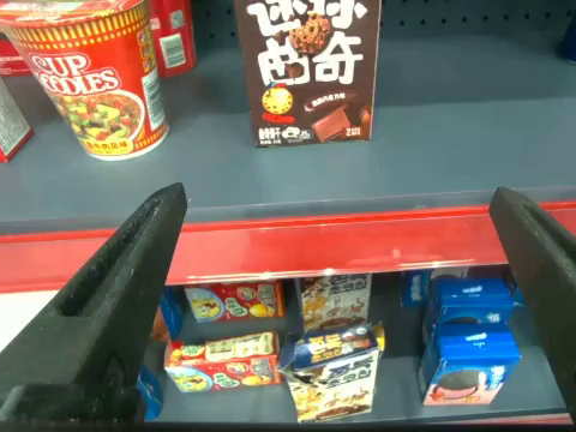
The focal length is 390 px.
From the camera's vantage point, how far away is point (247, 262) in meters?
0.24

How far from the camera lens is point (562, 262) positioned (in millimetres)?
89

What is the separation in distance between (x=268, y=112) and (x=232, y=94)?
3.83 inches

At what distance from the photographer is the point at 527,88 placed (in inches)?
13.24

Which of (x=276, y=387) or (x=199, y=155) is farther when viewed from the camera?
(x=276, y=387)

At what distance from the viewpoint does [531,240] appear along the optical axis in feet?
0.33

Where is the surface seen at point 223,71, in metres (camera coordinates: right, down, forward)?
(-0.061, -0.137, 0.378)

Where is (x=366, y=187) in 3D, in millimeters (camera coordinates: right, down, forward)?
(49, -18, 245)

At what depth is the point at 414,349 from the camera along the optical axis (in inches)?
21.39

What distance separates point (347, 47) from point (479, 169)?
117 millimetres

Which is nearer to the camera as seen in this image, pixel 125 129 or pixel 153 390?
pixel 125 129

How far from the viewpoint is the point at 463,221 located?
0.755 ft

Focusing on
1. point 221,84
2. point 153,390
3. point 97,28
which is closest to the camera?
point 97,28

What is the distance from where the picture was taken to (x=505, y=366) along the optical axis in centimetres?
42.6

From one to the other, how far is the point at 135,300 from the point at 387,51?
1.293 feet

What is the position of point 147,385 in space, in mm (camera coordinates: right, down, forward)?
(-179, 215, 506)

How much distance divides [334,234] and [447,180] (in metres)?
0.08

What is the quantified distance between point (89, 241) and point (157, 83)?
4.60 inches

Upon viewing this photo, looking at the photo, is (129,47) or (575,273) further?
(129,47)

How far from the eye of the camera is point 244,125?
305mm

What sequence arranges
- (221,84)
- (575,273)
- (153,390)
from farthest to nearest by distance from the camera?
(153,390)
(221,84)
(575,273)

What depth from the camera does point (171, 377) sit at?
0.53 m

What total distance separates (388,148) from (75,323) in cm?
23.8
